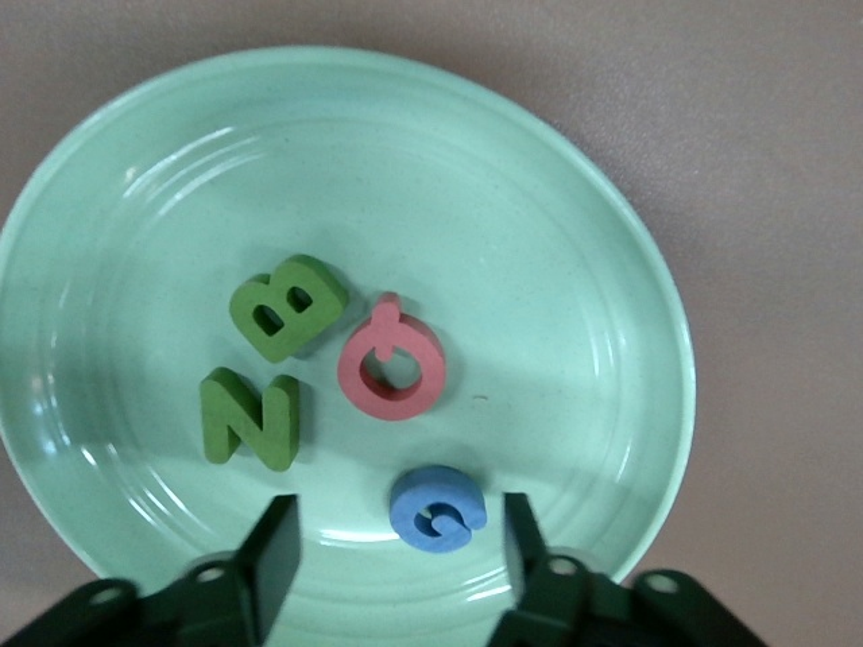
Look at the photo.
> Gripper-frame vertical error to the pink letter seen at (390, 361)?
up by 49 mm
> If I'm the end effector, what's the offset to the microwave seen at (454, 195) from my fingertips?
I can't see the microwave here.
